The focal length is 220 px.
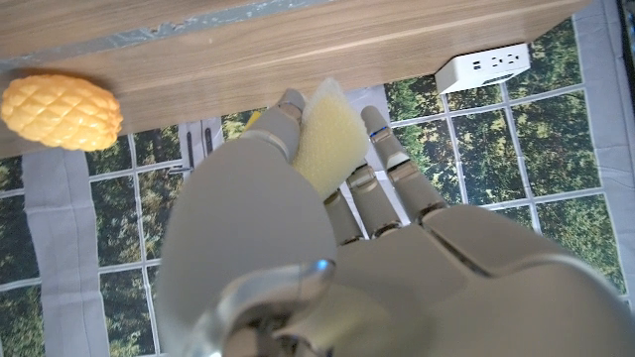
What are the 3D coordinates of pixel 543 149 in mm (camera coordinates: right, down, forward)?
(483, -67, 462)

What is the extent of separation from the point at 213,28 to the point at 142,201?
16.81 inches

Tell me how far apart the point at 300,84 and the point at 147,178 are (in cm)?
39.9

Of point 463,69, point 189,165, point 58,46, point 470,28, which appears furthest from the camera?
point 189,165

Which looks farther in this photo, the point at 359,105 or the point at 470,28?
the point at 359,105

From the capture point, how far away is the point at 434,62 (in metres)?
0.43

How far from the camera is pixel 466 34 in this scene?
35.1 centimetres

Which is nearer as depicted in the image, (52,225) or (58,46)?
(58,46)

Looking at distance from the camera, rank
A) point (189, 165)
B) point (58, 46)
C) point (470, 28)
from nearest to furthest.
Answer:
point (58, 46) < point (470, 28) < point (189, 165)

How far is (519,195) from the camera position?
0.46 m

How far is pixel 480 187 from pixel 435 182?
9.4 centimetres

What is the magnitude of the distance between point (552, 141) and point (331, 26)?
20.40 inches

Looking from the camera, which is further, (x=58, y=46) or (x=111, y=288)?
(x=111, y=288)

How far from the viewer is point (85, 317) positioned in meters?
0.51

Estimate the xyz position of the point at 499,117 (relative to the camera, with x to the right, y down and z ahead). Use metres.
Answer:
(0.408, -0.134, 0.480)

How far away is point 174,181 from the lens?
0.50 m

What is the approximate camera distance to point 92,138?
10.95 inches

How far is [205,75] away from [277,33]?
0.443 feet

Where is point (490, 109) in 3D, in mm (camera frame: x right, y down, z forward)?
(391, -150, 484)

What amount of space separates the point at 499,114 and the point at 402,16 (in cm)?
35.7

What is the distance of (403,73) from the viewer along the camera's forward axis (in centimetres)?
45.7

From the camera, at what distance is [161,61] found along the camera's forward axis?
287mm

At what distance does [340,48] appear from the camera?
1.076ft
